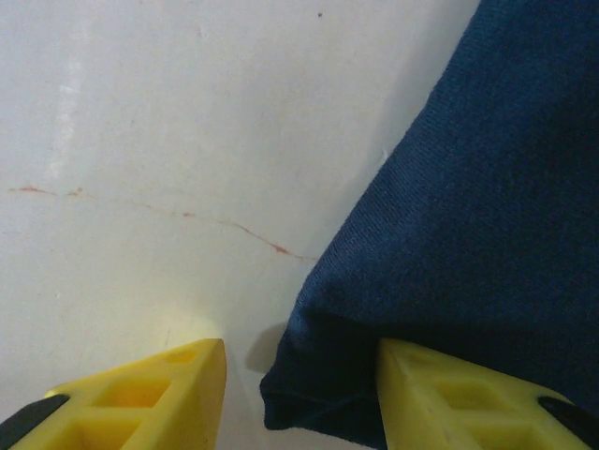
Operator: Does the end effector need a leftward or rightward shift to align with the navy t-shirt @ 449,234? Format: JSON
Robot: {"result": "right"}
